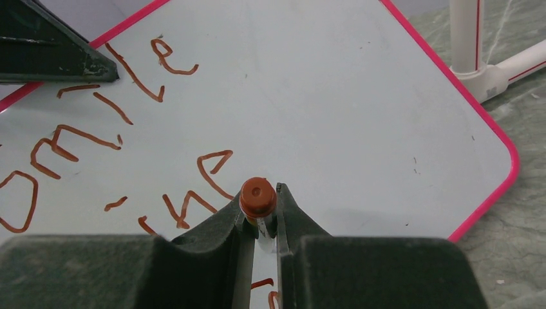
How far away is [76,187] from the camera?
0.19 metres

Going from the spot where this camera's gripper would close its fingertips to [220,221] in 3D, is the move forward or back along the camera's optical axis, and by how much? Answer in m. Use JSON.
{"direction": "back", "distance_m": 0.058}

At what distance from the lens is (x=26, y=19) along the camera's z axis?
172 mm

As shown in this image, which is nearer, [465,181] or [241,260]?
[241,260]

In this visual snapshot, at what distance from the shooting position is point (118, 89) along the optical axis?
0.20 m

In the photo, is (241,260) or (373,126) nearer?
(241,260)

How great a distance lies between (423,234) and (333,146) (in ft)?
0.31

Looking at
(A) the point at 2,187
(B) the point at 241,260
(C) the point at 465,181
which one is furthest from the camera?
(C) the point at 465,181

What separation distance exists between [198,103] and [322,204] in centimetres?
11.5

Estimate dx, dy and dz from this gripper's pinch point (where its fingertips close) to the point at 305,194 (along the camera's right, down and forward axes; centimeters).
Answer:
(2.6, 1.1, 5.2)

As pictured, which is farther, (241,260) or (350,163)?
(350,163)

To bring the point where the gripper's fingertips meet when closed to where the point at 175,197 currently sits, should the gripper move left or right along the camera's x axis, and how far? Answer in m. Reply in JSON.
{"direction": "left", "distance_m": 0.065}

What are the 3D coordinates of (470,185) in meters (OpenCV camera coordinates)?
(0.149, 0.025, 0.214)

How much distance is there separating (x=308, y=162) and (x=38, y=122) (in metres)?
0.19

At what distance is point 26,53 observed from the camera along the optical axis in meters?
0.17

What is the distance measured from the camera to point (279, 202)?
11.1 centimetres

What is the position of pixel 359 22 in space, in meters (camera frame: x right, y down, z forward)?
(0.066, -0.105, 0.223)

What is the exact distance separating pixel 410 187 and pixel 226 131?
14.3 centimetres

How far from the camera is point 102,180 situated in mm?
188

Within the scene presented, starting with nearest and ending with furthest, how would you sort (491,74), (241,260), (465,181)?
(241,260), (465,181), (491,74)

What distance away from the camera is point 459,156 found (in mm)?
217

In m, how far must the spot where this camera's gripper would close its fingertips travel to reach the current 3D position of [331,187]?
0.07

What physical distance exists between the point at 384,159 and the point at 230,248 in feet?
0.56

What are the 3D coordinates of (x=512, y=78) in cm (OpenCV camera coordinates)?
(24.4, -7.8, 28.8)

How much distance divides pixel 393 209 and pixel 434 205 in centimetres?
3.3

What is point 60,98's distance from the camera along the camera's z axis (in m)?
0.19

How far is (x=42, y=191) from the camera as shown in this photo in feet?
0.60
